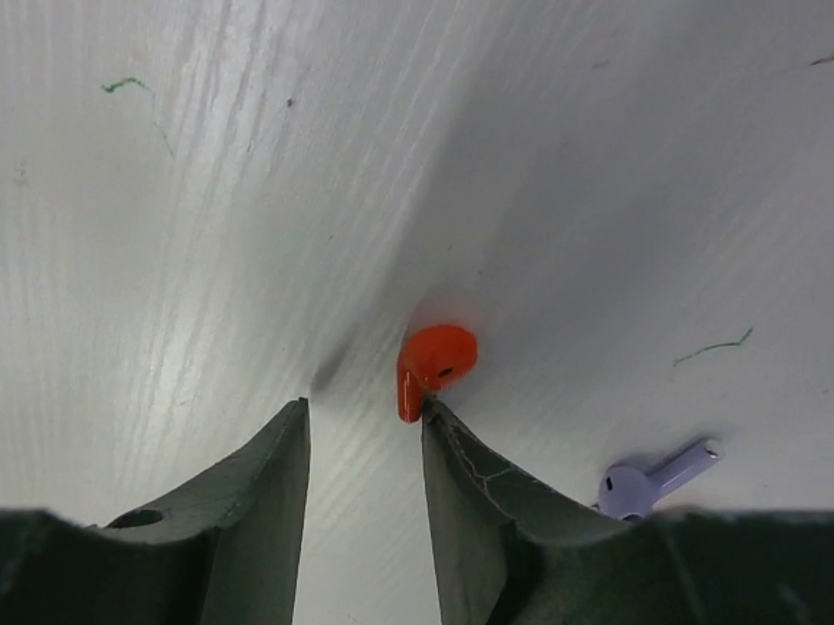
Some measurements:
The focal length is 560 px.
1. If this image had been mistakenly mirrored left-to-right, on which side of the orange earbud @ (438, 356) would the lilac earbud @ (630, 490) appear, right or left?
left
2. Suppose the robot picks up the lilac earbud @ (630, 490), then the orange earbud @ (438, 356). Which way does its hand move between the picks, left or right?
left
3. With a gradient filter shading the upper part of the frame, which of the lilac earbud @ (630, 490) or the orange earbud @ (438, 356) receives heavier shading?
the orange earbud
